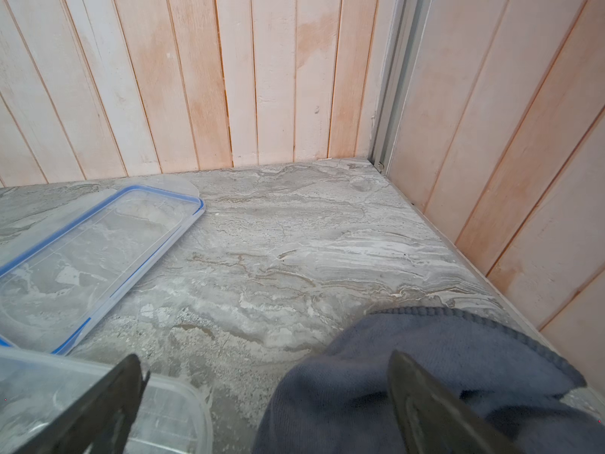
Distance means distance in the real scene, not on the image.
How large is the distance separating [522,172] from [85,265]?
488 mm

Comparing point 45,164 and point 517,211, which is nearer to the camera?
point 517,211

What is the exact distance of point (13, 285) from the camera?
23.3cm

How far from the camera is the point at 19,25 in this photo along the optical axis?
30.9 cm

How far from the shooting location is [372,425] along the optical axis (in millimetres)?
128

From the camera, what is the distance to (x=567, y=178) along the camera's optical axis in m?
0.267

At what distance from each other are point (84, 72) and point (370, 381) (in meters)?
0.534

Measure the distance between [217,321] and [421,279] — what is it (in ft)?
0.675

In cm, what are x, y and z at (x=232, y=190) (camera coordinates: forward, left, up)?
(39.4, 11.4, 5.4)

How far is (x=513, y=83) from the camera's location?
30.1 centimetres

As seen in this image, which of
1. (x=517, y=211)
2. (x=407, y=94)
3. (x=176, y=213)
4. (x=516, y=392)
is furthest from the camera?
(x=407, y=94)

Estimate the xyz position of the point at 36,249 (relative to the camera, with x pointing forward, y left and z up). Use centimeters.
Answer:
(27.0, 32.9, -2.7)

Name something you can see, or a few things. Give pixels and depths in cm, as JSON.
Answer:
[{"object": "dark grey-blue cloth", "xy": [359, 378], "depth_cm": 13.9}]

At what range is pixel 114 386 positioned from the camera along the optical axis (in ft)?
0.236

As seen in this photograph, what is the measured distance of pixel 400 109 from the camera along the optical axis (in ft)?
1.515

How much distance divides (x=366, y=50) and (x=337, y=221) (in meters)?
0.286

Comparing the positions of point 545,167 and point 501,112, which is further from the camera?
point 501,112

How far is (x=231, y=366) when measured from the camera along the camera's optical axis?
0.197m
